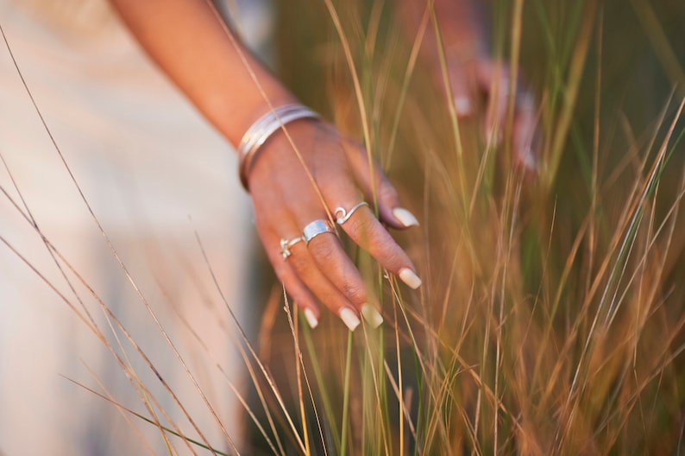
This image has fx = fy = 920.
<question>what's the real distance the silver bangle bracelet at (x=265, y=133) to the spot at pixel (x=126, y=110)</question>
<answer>~25.6 centimeters</answer>
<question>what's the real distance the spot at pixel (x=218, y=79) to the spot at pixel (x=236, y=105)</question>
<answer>~2.2 centimeters</answer>
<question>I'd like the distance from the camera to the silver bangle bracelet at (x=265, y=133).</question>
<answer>~63.2 centimeters</answer>
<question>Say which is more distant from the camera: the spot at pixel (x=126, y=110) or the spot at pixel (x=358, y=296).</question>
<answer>The spot at pixel (x=126, y=110)</answer>
